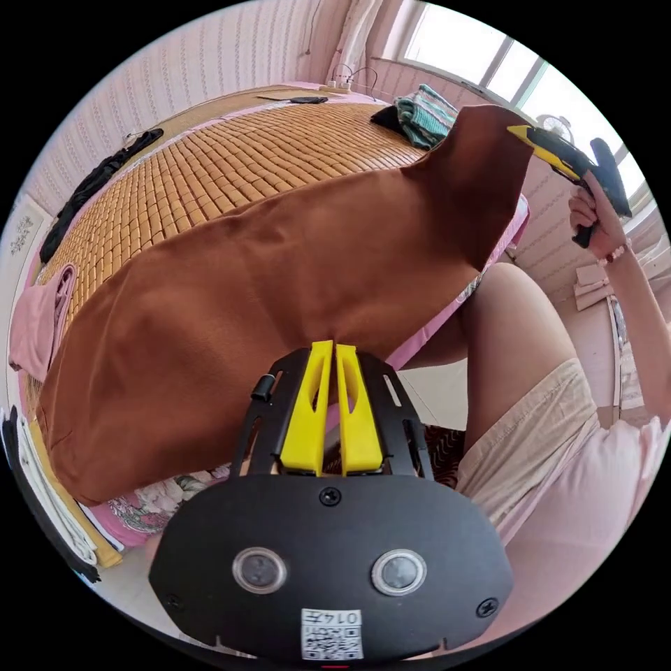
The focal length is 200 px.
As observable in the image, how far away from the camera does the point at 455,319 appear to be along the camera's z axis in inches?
14.83

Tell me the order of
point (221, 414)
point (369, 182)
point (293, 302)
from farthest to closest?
point (369, 182), point (293, 302), point (221, 414)

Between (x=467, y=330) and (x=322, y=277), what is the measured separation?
11.90 inches

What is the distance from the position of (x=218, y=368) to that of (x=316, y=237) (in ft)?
0.597

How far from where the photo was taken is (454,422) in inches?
30.62

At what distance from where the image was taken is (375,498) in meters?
0.045

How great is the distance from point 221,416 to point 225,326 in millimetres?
88

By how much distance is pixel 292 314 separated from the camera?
19.6 centimetres

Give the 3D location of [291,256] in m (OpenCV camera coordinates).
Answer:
(-0.052, -0.097, 0.207)

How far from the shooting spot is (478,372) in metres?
0.262

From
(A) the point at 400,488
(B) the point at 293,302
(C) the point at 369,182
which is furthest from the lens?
(C) the point at 369,182

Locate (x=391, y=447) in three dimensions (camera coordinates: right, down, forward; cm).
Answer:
(2.0, 3.9, 6.5)

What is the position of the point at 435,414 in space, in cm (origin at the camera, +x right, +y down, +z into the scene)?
(43.3, 31.6, 77.3)

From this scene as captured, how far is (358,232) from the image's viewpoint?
0.229 m

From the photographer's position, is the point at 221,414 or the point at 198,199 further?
the point at 198,199

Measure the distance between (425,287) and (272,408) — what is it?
0.232 metres

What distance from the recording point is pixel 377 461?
0.200ft

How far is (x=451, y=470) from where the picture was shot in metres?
0.235

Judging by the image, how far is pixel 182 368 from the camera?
0.154m

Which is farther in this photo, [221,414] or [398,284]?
[398,284]

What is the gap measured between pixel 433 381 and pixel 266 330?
825mm

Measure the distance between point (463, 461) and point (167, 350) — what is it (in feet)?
1.210
